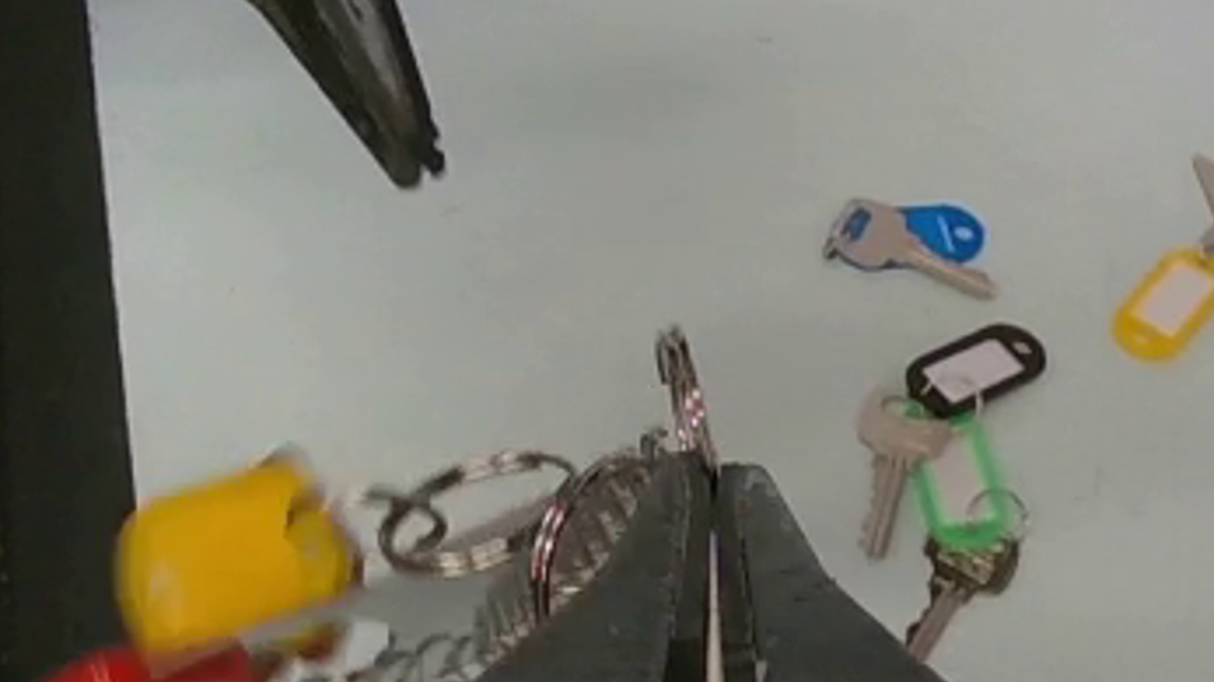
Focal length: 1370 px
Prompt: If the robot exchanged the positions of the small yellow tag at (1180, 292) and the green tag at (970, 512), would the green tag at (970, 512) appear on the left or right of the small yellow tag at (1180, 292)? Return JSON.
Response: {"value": "right"}

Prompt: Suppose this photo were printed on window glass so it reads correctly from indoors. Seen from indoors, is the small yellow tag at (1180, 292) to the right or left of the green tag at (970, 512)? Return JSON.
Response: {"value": "right"}

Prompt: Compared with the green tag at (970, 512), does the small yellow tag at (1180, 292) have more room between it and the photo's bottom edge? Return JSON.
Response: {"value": "yes"}

